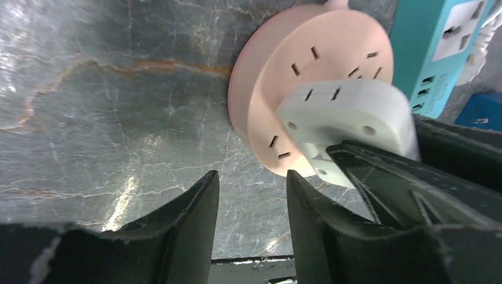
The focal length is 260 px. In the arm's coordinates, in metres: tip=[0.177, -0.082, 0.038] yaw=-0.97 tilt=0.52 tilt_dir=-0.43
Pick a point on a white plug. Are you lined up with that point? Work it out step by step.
White plug: pixel (331, 112)
Where the gripper would land: (230, 144)
Gap right in the picture: about 0.019 m
Gap up in the picture: about 0.054 m
Picture right, in the arm's axes = (cos(yaw), sin(yaw)) = (cos(-0.97), sin(-0.97)) = (0.565, -0.825)
Picture up, in the arm's axes = (-sin(yaw), cos(yaw)) = (0.825, 0.565)
Move = gap right * picture right + gap up * picture up = 0.019 * (0.565, -0.825) + 0.054 * (0.825, 0.565) = (0.055, 0.015) m
New position = tip + move = (0.177, -0.082) + (0.055, 0.015) = (0.232, -0.067) m
Distance to move = sqrt(0.055^2 + 0.015^2) = 0.057 m
Lined up (within 0.02 m)? 0.057 >= 0.02, so no
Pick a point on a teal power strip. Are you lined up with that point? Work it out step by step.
Teal power strip: pixel (436, 26)
Where the gripper would land: (230, 144)
Gap right in the picture: about 0.124 m
Gap up in the picture: about 0.069 m
Picture right, in the arm's axes = (cos(yaw), sin(yaw)) = (cos(-0.97), sin(-0.97)) = (0.565, -0.825)
Picture up, in the arm's axes = (-sin(yaw), cos(yaw)) = (0.825, 0.565)
Move = gap right * picture right + gap up * picture up = 0.124 * (0.565, -0.825) + 0.069 * (0.825, 0.565) = (0.127, -0.063) m
New position = tip + move = (0.177, -0.082) + (0.127, -0.063) = (0.304, -0.145) m
Distance to move = sqrt(0.127^2 + (-0.063)^2) = 0.142 m
Lined up (within 0.02 m)? 0.142 >= 0.02, so no
